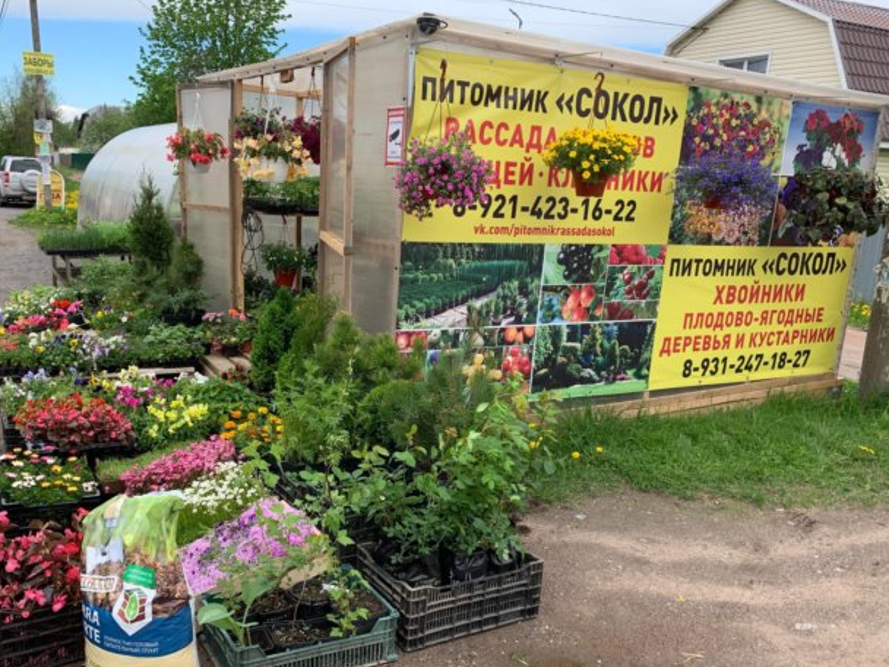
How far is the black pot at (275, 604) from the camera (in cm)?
359.6
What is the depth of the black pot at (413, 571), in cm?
389.8
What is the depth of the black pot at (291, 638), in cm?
354.1
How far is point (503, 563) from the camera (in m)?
3.996
